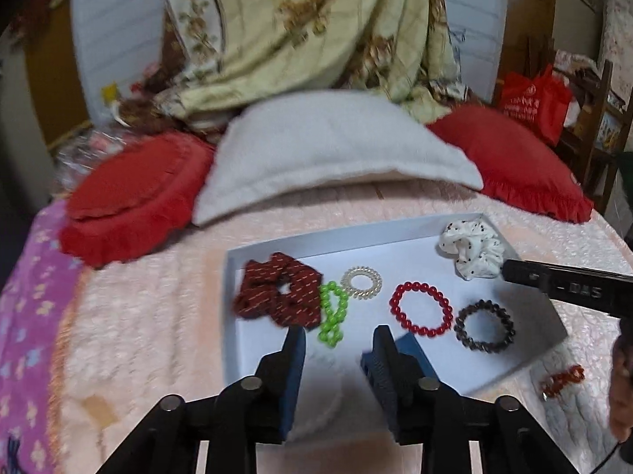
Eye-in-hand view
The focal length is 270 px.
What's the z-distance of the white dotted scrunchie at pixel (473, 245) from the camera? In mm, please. 272 mm
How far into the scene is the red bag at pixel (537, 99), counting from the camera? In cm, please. 72.5 cm
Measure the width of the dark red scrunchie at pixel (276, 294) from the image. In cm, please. 8.0 cm
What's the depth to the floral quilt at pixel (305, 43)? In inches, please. 22.9 in
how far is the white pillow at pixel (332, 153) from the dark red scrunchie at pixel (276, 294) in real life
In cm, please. 20.1 cm
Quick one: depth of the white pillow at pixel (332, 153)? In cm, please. 33.5 cm
